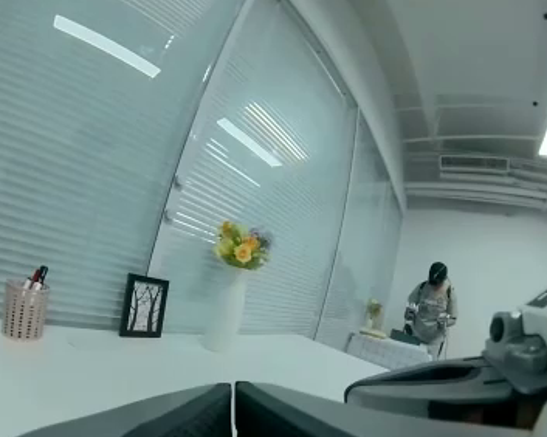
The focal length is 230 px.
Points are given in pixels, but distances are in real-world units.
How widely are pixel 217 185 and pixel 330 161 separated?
2.713ft

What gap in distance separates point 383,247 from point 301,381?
230.9 centimetres

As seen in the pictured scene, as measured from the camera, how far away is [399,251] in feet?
10.95

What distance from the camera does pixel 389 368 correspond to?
1571 millimetres

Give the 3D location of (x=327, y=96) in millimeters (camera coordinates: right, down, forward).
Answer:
(324, -713, 1358)

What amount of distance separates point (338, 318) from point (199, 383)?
1.42m

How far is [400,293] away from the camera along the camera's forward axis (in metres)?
3.07

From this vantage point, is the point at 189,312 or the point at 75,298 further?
the point at 189,312

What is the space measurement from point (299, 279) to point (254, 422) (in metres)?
1.05

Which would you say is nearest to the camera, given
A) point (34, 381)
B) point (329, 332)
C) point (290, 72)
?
point (34, 381)

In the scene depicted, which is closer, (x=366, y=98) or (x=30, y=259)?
(x=30, y=259)

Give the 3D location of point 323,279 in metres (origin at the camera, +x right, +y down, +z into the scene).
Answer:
(0.287, 0.338, 1.295)

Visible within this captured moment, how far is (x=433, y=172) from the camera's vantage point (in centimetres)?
333.9

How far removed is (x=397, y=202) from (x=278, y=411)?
11.192ft

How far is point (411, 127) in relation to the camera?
311.4cm

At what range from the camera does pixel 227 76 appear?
746 mm

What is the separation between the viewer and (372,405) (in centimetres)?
11.4

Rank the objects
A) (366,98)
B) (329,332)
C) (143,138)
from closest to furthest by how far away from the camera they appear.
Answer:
(143,138) → (329,332) → (366,98)

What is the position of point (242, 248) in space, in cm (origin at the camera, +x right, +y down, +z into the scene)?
(-7.3, 7.1, 55.1)

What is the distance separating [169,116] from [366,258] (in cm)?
184.1

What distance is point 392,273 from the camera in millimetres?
3094

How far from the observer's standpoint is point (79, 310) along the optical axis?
382 mm

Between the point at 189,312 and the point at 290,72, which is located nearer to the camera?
the point at 189,312
